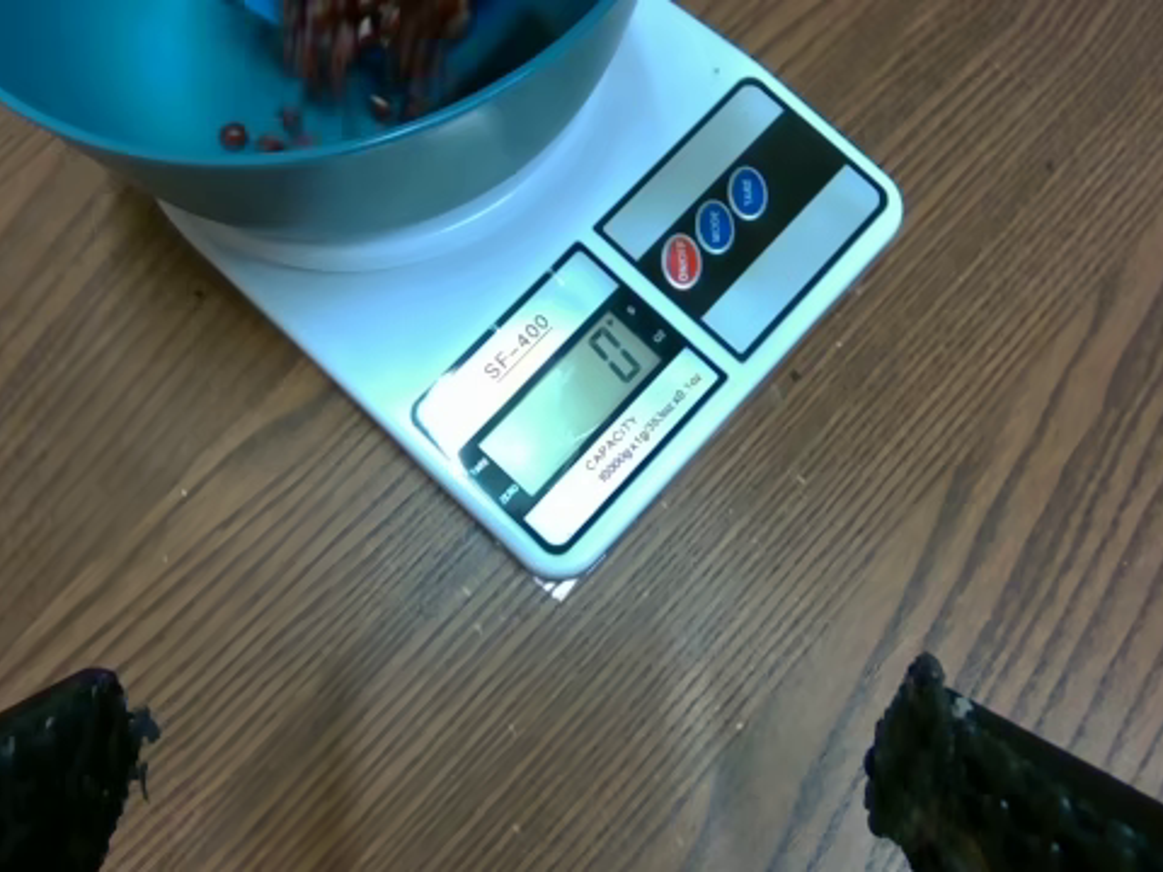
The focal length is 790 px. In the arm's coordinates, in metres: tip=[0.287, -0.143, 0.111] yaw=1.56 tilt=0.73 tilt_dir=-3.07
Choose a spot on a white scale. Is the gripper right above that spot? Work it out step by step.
White scale: pixel (551, 330)
Spot straight below the gripper: (544, 683)
Gap right in the picture ≈ 0.003 m
Gap up in the picture ≈ 0.091 m
Picture right, in the arm's axes = (cos(yaw), sin(yaw)) = (cos(1.56), sin(1.56)) = (0.011, 1.000)
Picture up, in the arm's axes = (-sin(yaw), cos(yaw)) = (-1.000, 0.011)
Move = gap right * picture right + gap up * picture up = 0.003 * (0.011, 1.000) + 0.091 * (-1.000, 0.011) = (-0.091, 0.004) m
Target = tip + move = (0.287, -0.143) + (-0.091, 0.004) = (0.196, -0.139) m
Distance to move = sqrt((-0.091)^2 + 0.004^2) = 0.091 m
Lined up (within 0.02 m)? 0.091 >= 0.02, so no
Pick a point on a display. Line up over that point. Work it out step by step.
Display: pixel (609, 362)
Spot straight below the gripper: (544, 683)
Gap right in the picture ≈ 0.018 m
Gap up in the picture ≈ 0.083 m
Picture right, in the arm's axes = (cos(yaw), sin(yaw)) = (cos(1.56), sin(1.56)) = (0.011, 1.000)
Picture up, in the arm's axes = (-sin(yaw), cos(yaw)) = (-1.000, 0.011)
Move = gap right * picture right + gap up * picture up = 0.018 * (0.011, 1.000) + 0.083 * (-1.000, 0.011) = (-0.083, 0.019) m
Target = tip + move = (0.287, -0.143) + (-0.083, 0.019) = (0.204, -0.124) m
Distance to move = sqrt((-0.083)^2 + 0.019^2) = 0.085 m
Lined up before moving (within 0.02 m)? 0.085 >= 0.02, so no
